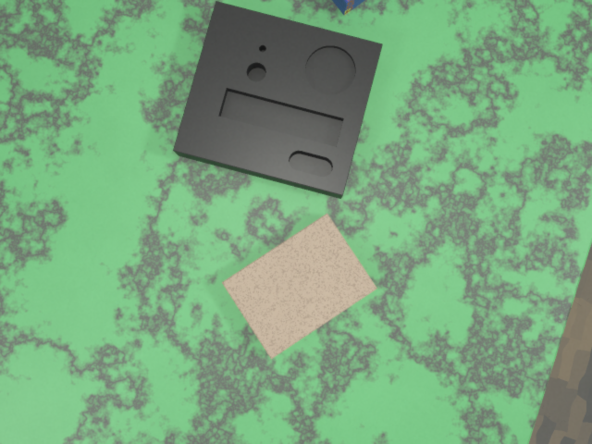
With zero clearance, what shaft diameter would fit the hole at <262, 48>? approximately 6 mm
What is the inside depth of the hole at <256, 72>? approximately 13 mm
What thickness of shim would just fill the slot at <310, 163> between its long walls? approximately 15 mm
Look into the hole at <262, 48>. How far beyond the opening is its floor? approximately 11 mm
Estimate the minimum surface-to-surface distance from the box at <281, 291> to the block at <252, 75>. approximately 15 mm
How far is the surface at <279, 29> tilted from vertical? approximately 90°
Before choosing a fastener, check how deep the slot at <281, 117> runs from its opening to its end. approximately 9 mm
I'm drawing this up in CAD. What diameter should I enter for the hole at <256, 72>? approximately 15 mm
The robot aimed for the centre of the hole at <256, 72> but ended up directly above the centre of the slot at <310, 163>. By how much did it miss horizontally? approximately 82 mm
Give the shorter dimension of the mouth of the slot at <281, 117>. approximately 23 mm
